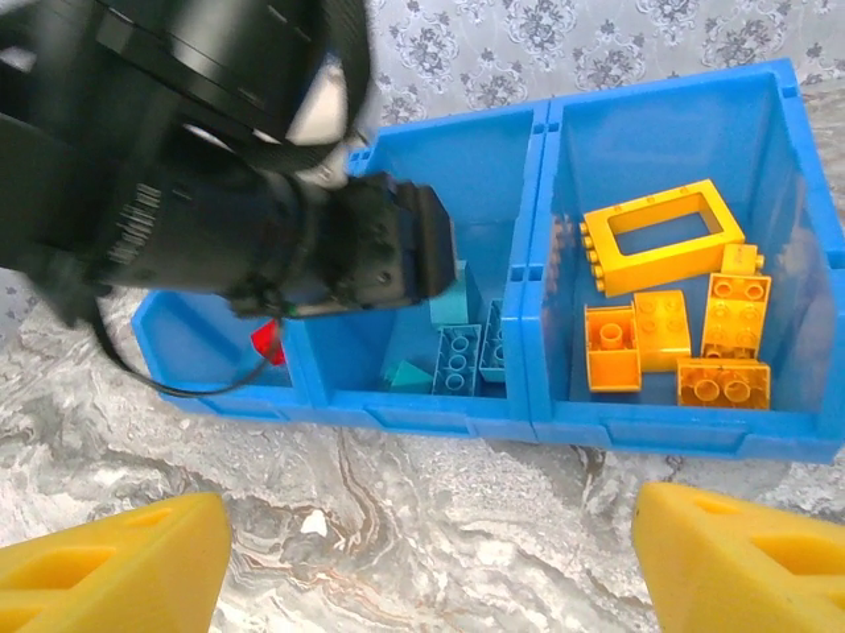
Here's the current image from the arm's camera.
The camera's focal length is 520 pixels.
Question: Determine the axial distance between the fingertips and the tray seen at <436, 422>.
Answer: The tray seen at <436, 422> is 20.9 cm ahead.

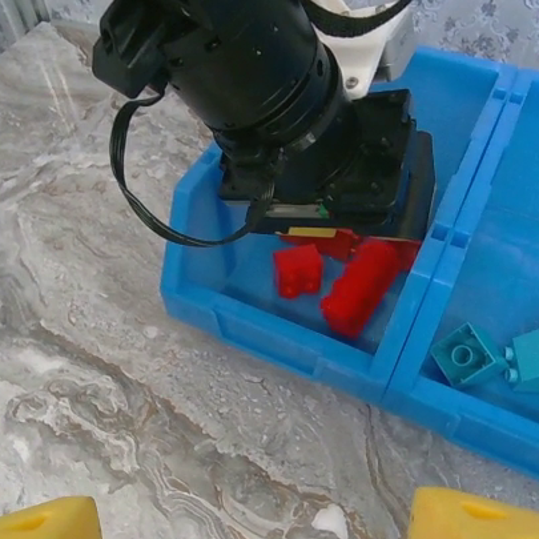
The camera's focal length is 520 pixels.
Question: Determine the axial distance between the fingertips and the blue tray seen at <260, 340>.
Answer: The blue tray seen at <260, 340> is 21.7 cm ahead.

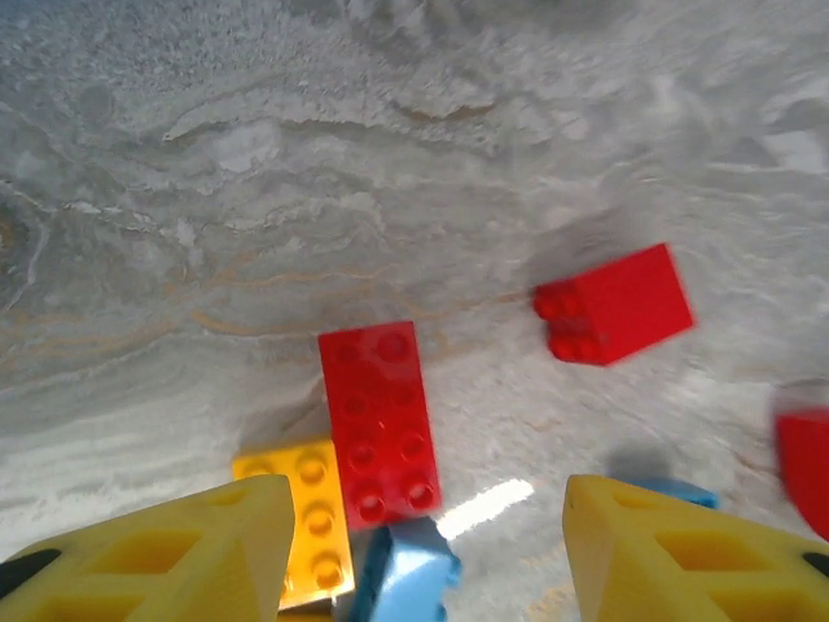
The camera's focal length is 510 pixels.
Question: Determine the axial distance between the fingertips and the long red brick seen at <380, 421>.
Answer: The long red brick seen at <380, 421> is 6.3 cm ahead.

